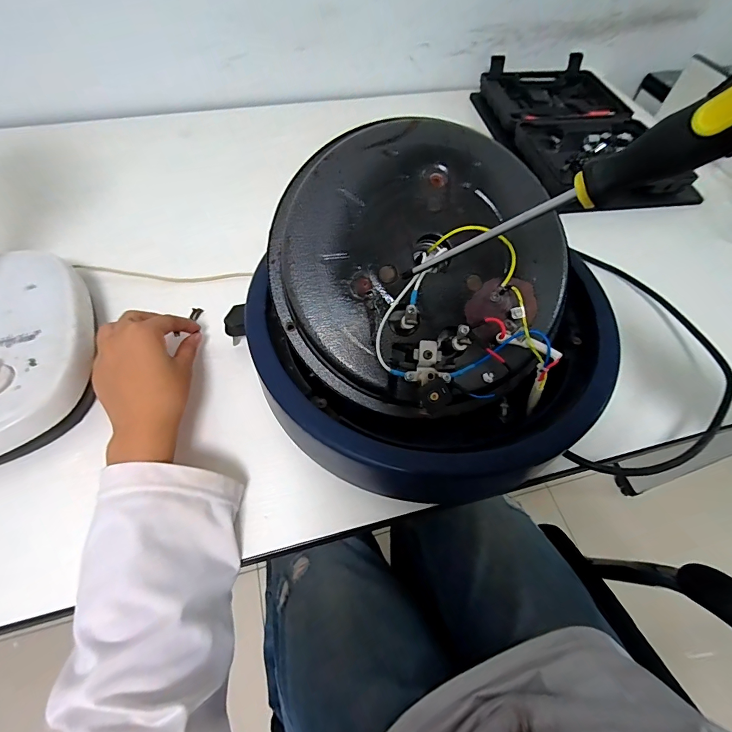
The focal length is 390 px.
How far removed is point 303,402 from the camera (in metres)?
0.270

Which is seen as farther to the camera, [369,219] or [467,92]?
[467,92]

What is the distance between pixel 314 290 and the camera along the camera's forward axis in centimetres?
30.4

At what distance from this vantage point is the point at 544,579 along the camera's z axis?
457mm

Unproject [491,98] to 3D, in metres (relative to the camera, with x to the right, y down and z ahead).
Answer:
(0.213, -0.456, 0.659)

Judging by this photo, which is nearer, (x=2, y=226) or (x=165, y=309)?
(x=165, y=309)

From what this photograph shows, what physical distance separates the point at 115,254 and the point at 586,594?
0.777 metres

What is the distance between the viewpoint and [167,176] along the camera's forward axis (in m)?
0.607

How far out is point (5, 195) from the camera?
50.3 centimetres

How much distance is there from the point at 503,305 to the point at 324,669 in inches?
16.86

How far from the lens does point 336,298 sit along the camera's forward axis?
0.997 ft

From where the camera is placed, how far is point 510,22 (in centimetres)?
66.8

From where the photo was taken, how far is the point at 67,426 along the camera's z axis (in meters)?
0.336

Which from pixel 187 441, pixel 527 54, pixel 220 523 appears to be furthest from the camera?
pixel 527 54

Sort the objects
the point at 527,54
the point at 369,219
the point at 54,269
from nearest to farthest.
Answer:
the point at 369,219 → the point at 54,269 → the point at 527,54

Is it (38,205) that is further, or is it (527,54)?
(527,54)

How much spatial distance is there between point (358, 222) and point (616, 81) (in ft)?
3.068

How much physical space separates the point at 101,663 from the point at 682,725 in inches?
18.41

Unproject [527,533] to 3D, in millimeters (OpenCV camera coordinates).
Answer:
(212, 220, 508)

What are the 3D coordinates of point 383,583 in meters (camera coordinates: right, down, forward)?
(0.022, 0.276, 0.491)

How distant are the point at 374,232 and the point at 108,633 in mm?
316

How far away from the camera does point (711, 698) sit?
0.936m

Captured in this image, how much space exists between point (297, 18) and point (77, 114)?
1.513 feet
